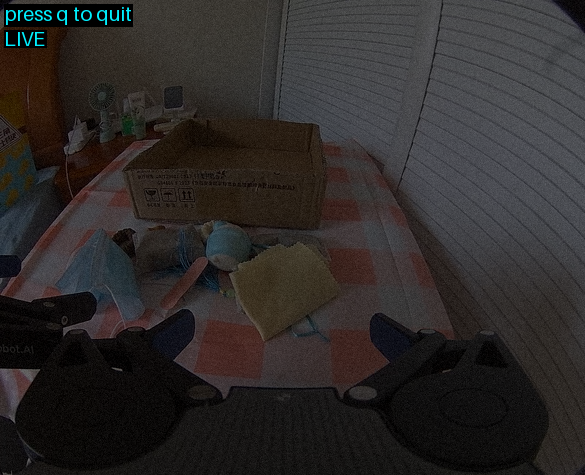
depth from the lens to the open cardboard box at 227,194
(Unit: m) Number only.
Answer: 0.301
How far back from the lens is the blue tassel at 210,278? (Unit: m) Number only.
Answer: 0.262
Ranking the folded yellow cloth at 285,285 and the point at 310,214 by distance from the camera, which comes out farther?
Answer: point at 310,214
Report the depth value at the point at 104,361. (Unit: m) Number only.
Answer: 0.065
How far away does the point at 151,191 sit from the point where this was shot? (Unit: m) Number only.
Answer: 0.297
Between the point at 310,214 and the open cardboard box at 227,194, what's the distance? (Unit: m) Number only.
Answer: 0.099
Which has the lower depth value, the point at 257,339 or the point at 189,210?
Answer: point at 257,339
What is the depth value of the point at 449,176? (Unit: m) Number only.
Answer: 0.359
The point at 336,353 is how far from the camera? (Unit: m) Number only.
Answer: 0.216
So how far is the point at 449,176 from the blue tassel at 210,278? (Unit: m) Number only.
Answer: 0.371
